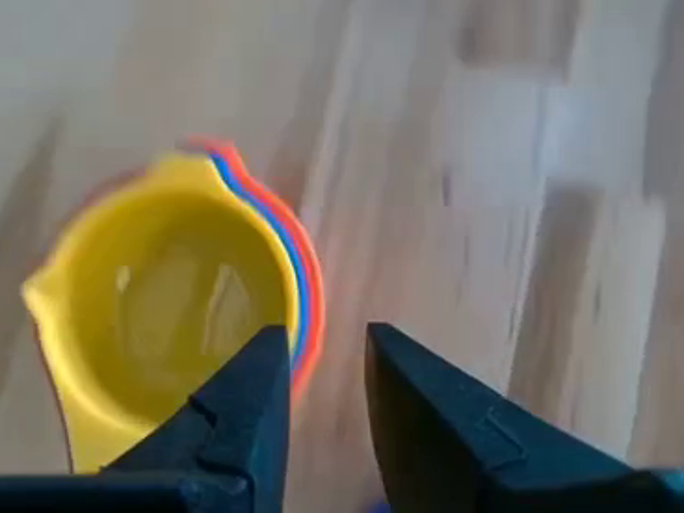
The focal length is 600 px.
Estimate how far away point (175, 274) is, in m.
0.20
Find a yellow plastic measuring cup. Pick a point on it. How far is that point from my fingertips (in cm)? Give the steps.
Where the fingertips would meet: at (334, 347), depth ~ 10.9 cm
Yellow plastic measuring cup: at (162, 281), depth ~ 20.3 cm
Forward = object depth - fingertip depth = 20.3 - 10.9 = 9.4 cm
Right of the fingertips ~ -4.9 cm
Down from the fingertips ~ -0.6 cm
Total distance = sqrt(forward**2 + right**2 + down**2) = sqrt(9.4**2 + (-4.9)**2 + (-0.6)**2) = 10.6 cm
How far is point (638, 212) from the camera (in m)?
0.22
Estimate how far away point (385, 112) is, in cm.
23.5
